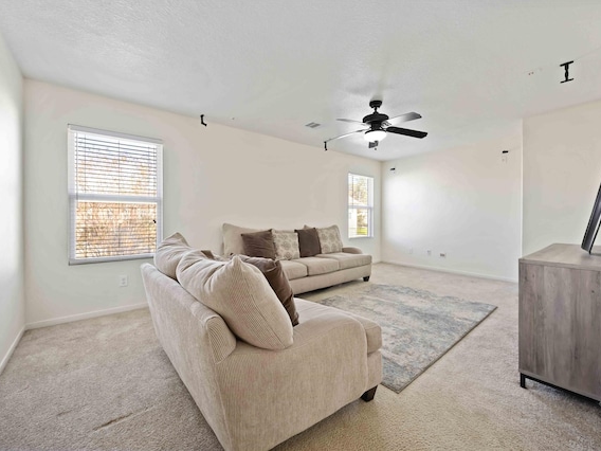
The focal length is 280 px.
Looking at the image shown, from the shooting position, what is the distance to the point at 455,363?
6.82ft

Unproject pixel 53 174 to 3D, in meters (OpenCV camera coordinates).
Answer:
(-2.58, -0.54, 3.01)

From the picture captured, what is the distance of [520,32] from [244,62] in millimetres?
2191

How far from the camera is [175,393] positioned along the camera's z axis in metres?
1.80

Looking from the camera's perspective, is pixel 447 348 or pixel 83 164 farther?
pixel 83 164

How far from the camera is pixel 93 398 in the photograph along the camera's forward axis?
177cm

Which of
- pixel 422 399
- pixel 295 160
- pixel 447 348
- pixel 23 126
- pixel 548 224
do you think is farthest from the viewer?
pixel 295 160

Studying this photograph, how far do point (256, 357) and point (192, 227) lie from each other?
3070mm

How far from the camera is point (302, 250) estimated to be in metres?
4.58

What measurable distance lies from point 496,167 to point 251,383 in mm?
5424

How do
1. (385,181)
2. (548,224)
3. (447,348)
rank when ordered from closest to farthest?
(447,348)
(548,224)
(385,181)

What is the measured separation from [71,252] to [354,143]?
14.5 feet

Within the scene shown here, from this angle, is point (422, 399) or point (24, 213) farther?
point (24, 213)

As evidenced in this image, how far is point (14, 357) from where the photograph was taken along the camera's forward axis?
229cm

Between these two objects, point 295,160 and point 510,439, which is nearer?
point 510,439

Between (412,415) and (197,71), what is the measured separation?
3.19 meters

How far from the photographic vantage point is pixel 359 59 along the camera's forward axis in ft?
7.83

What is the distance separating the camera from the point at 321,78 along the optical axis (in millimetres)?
2743

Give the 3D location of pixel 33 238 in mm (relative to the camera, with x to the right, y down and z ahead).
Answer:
(-2712, 133, 2927)

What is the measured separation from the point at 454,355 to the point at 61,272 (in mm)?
3928

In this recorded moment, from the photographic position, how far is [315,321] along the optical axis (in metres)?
1.51

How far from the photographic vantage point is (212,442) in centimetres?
140

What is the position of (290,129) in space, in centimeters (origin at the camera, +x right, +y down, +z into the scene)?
(-15, -152, 439)
